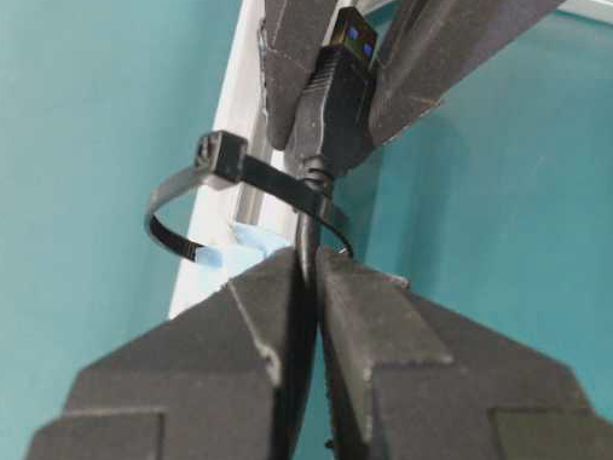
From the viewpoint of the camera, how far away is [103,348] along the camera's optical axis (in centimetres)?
20.3

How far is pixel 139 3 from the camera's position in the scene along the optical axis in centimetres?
23.8

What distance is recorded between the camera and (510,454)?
0.07 metres

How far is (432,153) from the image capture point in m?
0.24

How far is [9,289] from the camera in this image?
0.670ft

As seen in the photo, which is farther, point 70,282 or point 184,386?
point 70,282

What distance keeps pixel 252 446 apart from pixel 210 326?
30 mm

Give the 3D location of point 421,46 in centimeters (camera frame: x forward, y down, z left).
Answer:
(13.4, -3.1, -1.9)

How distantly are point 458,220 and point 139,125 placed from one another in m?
0.10

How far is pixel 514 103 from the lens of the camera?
248 mm

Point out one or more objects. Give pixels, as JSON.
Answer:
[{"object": "wire", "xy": [307, 260]}]

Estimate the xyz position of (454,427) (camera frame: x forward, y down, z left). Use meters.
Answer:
(0.076, 0.019, -0.014)

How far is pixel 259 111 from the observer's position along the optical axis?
0.703 feet

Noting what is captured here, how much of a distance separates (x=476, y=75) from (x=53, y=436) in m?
0.20

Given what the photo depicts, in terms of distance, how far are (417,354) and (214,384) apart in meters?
0.02

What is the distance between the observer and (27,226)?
0.21 metres

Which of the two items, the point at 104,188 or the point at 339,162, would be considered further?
the point at 104,188

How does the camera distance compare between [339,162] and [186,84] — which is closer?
[339,162]
